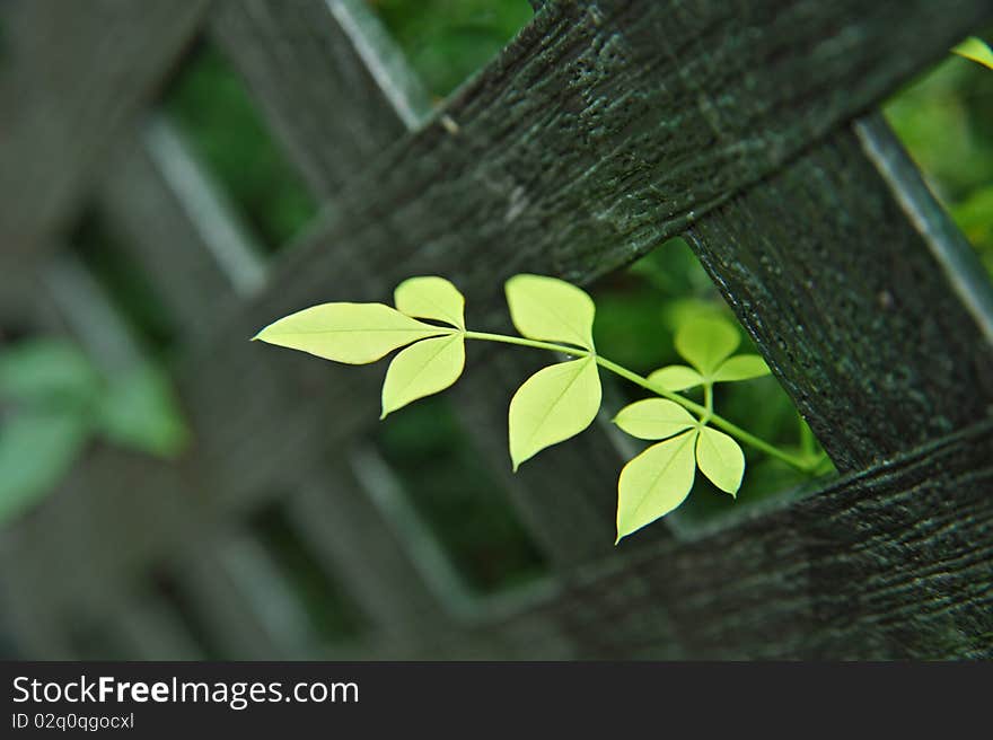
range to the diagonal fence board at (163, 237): 34 cm
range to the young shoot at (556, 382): 19 cm
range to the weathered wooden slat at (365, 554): 35 cm
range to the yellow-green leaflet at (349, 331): 19 cm
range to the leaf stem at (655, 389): 20 cm
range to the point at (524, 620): 30 cm
